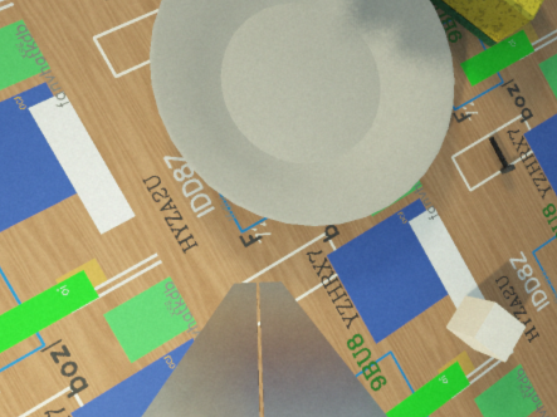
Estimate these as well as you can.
(1) How much distance lies between the bolt at (501, 157) and the block at (485, 327), point to point (inches)? Digits only.
Solution: 4.9
(2) Depth of pixel (531, 255) from the viewer (inches)? Digits only.
Solution: 11.3
(3) Work out how far the plate at (303, 87) is from the camera's viewpoint. Measure in inches. Digits only.
Solution: 10.0
(4) what depth is the block at (485, 327) at
Measure in inches. Digits only.
Solution: 9.5
(5) distance from camera to the bolt at (501, 157) (inches)? Digits only.
Solution: 11.1
(6) What is the depth value of pixel (542, 176) (inches)? Digits only.
Solution: 11.6
(7) Estimate how far from the lens pixel (317, 176) is. Measure in inches. Digits only.
Solution: 9.7
